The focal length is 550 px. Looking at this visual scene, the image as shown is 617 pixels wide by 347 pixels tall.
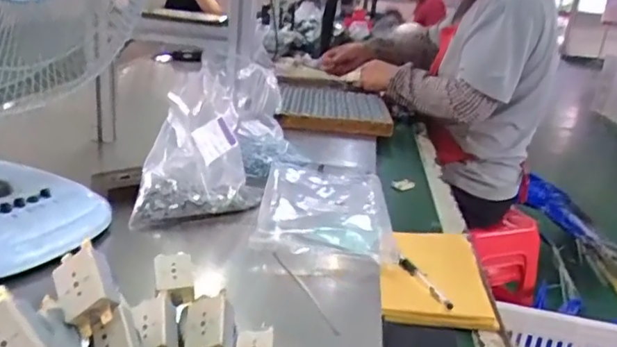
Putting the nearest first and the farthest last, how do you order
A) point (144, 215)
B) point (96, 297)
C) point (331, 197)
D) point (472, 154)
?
point (96, 297) < point (144, 215) < point (331, 197) < point (472, 154)

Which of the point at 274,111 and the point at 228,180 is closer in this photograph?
the point at 228,180

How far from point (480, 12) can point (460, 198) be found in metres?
0.486

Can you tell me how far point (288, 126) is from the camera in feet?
4.164

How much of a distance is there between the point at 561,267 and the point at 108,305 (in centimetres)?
241.3

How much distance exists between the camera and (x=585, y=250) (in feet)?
8.442

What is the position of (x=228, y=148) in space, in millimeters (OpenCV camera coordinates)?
(-120, -37, 817)

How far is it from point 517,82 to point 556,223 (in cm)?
132.2

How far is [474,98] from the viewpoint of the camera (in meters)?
1.358

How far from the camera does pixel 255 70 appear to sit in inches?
39.87

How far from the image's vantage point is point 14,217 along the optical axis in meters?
0.622

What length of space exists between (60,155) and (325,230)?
0.652 meters

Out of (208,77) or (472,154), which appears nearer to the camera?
(208,77)

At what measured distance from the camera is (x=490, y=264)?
1620 mm

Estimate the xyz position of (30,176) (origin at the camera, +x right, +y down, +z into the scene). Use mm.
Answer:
(-355, 4, 700)

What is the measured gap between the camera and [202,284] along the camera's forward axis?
734mm

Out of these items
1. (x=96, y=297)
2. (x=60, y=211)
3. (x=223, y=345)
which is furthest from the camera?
(x=60, y=211)

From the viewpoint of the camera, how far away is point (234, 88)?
0.996 meters

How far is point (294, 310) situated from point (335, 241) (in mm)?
103

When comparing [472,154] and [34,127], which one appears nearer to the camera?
[34,127]

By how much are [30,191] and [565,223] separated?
2.478 metres

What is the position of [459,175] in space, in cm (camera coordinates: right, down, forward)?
(41.1, 0.7, 148.9)

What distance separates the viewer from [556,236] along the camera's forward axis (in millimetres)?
2472
